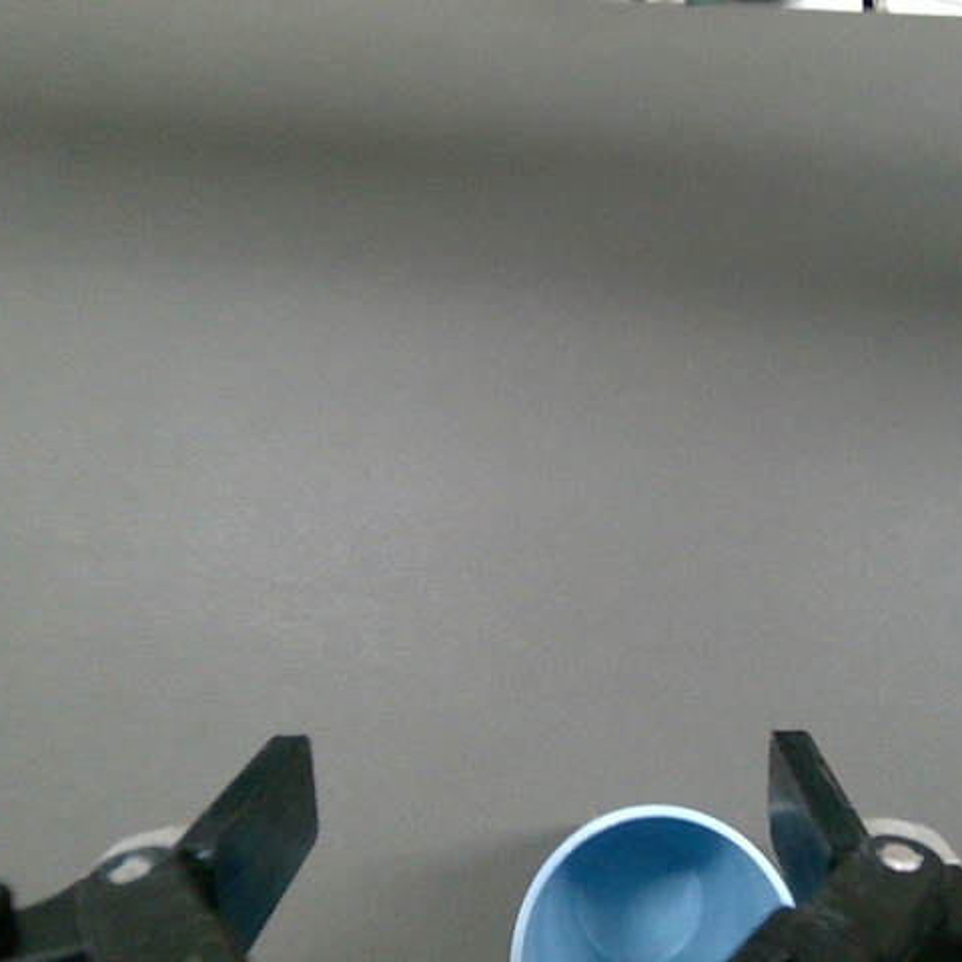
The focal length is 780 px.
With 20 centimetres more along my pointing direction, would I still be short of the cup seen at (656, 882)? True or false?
False.
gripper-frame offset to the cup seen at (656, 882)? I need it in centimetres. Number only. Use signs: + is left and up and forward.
-3.4, -9.9, 12.2
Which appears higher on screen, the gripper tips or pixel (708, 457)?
Pixel (708, 457).
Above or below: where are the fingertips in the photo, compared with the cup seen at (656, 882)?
Above.
